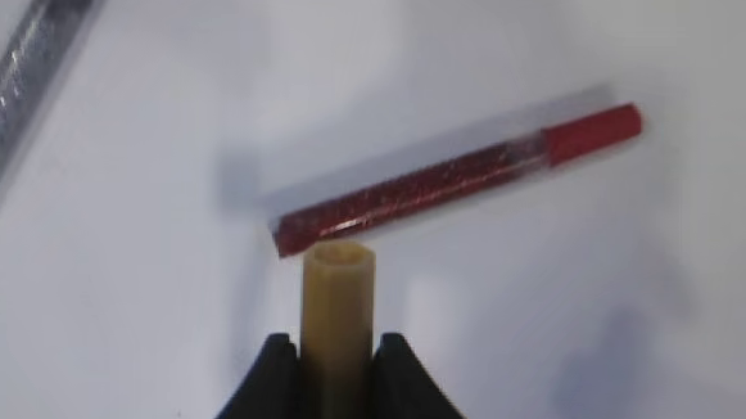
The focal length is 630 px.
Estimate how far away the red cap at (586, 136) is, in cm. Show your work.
True size: about 3.3 cm
Opposite edges: (548, 148), (640, 120)
Size in pixels = sqrt((640 - 548)^2 + (148 - 120)^2) = 96 px
Distance from the camera = focal length * true size / size in pixels = 630 * 3.3 / 96 = 21.7 cm
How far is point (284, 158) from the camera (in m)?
0.224
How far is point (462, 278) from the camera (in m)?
0.226
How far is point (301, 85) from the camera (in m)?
0.223
